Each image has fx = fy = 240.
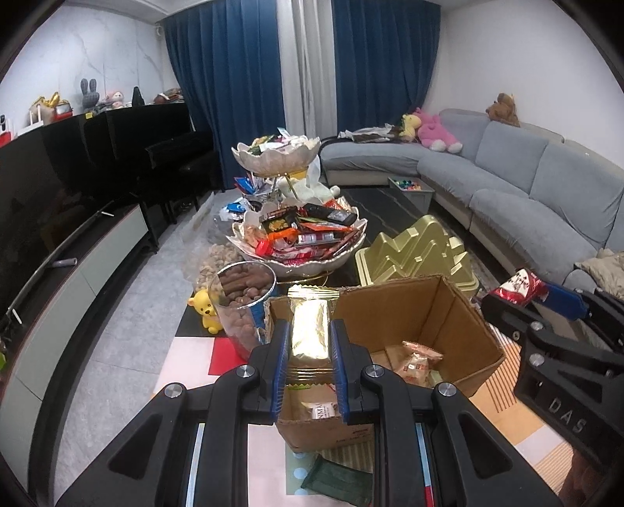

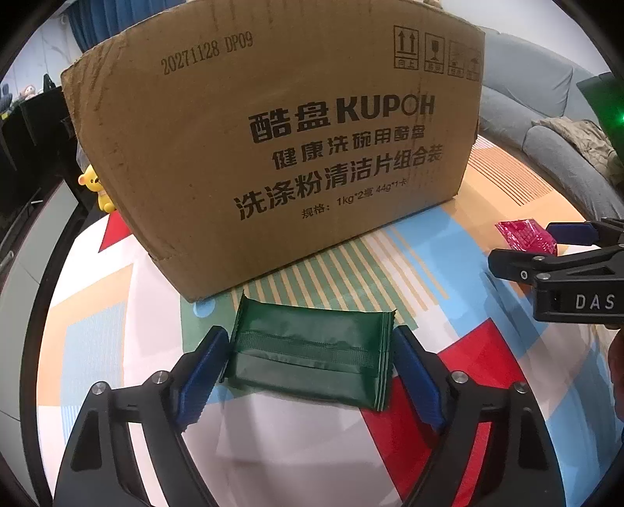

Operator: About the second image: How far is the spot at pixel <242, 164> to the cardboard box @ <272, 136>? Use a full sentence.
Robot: The direct distance between the spot at pixel <242, 164> and the cardboard box @ <272, 136> works out to 1.7 cm.
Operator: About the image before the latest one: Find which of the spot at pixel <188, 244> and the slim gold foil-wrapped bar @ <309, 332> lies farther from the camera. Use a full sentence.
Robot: Of the spot at pixel <188, 244> and the slim gold foil-wrapped bar @ <309, 332>, the camera is farther from the spot at pixel <188, 244>.
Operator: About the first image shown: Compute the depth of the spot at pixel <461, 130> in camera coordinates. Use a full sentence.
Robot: The distance from the camera to the spot at pixel <461, 130> is 167.6 cm.
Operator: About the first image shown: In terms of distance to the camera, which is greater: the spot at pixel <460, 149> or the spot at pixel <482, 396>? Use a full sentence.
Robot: Out of the spot at pixel <460, 149> and the spot at pixel <482, 396>, the one further from the camera is the spot at pixel <460, 149>.
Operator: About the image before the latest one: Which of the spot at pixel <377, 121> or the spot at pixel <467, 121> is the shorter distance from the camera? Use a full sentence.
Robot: Comparing how far the spot at pixel <377, 121> and the spot at pixel <467, 121> are from the camera, the nearer is the spot at pixel <467, 121>.
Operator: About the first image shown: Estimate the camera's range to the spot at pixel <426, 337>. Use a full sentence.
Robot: From where the picture was taken, the spot at pixel <426, 337> is about 33.6 cm away.
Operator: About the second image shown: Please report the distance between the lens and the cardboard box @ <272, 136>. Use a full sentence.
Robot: The range from the camera to the cardboard box @ <272, 136> is 8.7 cm.
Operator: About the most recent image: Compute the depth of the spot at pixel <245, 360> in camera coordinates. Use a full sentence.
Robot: The spot at pixel <245, 360> lies at roughly 11.1 cm from the camera.
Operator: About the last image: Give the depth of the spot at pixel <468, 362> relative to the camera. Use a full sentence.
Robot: The distance from the camera to the spot at pixel <468, 362> is 10.2 cm.
